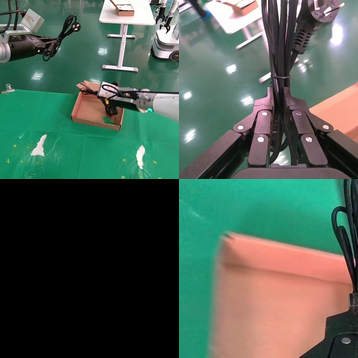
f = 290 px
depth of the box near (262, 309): 0.329m
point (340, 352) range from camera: 0.100m
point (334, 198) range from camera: 0.460m
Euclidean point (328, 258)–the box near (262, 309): 0.095m
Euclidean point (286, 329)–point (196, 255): 0.120m
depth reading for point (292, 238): 0.389m
